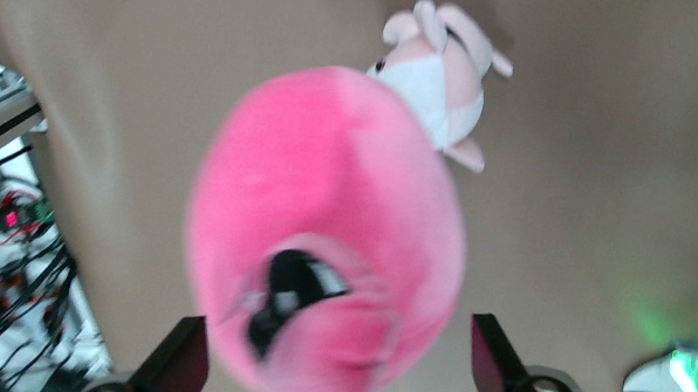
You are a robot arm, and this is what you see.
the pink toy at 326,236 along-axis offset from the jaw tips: 0.02 m
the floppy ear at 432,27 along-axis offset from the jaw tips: 0.23 m
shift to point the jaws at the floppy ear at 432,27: 0.07 m to the right; 0.14 m up
